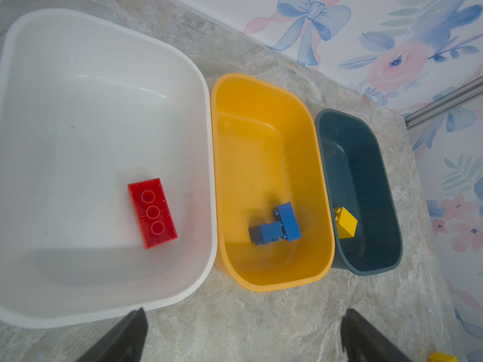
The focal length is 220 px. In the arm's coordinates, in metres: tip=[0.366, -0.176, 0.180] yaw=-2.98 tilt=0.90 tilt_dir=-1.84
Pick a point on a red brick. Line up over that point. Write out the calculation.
Red brick: at (153, 213)
Where the gripper would land: (183, 301)
Offset right in the picture ≈ -0.028 m
Offset up in the picture ≈ 0.077 m
Picture right, in the arm's axes = (cos(yaw), sin(yaw)) = (cos(-2.98), sin(-2.98)) = (-0.987, -0.161)
Picture up, in the arm's axes = (-sin(yaw), cos(yaw)) = (0.161, -0.987)
Move = offset right × picture right + offset up × picture up = -0.028 × (-0.987, -0.161) + 0.077 × (0.161, -0.987) = (0.040, -0.071) m
New position = tip + move = (0.366, -0.176) + (0.040, -0.071) = (0.406, -0.247) m
Distance to move = √(0.040² + (-0.071)²) = 0.081 m
Lined up to begin with (within 0.02 m)? 0.081 ≥ 0.02, so no
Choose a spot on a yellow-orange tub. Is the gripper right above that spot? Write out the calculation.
Yellow-orange tub: at (241, 117)
Where the gripper would land: (183, 301)
Offset right in the picture ≈ 0.081 m
Offset up in the picture ≈ 0.236 m
Picture right, in the arm's axes = (cos(yaw), sin(yaw)) = (cos(-2.98), sin(-2.98)) = (-0.987, -0.161)
Picture up, in the arm's axes = (-sin(yaw), cos(yaw)) = (0.161, -0.987)
Move = offset right × picture right + offset up × picture up = 0.081 × (-0.987, -0.161) + 0.236 × (0.161, -0.987) = (-0.042, -0.246) m
New position = tip + move = (0.366, -0.176) + (-0.042, -0.246) = (0.324, -0.422) m
Distance to move = √((-0.042)² + (-0.246)²) = 0.250 m
Lined up (within 0.02 m)? 0.250 ≥ 0.02, so no
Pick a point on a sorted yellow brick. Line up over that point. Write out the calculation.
Sorted yellow brick: at (344, 221)
Where the gripper would land: (183, 301)
Offset right in the picture ≈ 0.260 m
Offset up in the picture ≈ 0.097 m
Picture right, in the arm's axes = (cos(yaw), sin(yaw)) = (cos(-2.98), sin(-2.98)) = (-0.987, -0.161)
Picture up, in the arm's axes = (-sin(yaw), cos(yaw)) = (0.161, -0.987)
Move = offset right × picture right + offset up × picture up = 0.260 × (-0.987, -0.161) + 0.097 × (0.161, -0.987) = (-0.241, -0.138) m
New position = tip + move = (0.366, -0.176) + (-0.241, -0.138) = (0.125, -0.314) m
Distance to move = √((-0.241)² + (-0.138)²) = 0.278 m
Lined up to begin with (within 0.02 m)? 0.278 ≥ 0.02, so no
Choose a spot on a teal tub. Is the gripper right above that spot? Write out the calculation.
Teal tub: at (357, 167)
Where the gripper would land: (183, 301)
Offset right in the picture ≈ 0.332 m
Offset up in the picture ≈ 0.207 m
Picture right, in the arm's axes = (cos(yaw), sin(yaw)) = (cos(-2.98), sin(-2.98)) = (-0.987, -0.161)
Picture up, in the arm's axes = (-sin(yaw), cos(yaw)) = (0.161, -0.987)
Move = offset right × picture right + offset up × picture up = 0.332 × (-0.987, -0.161) + 0.207 × (0.161, -0.987) = (-0.294, -0.258) m
New position = tip + move = (0.366, -0.176) + (-0.294, -0.258) = (0.072, -0.434) m
Distance to move = √((-0.294)² + (-0.258)²) = 0.391 m
Lined up (within 0.02 m)? 0.391 ≥ 0.02, so no
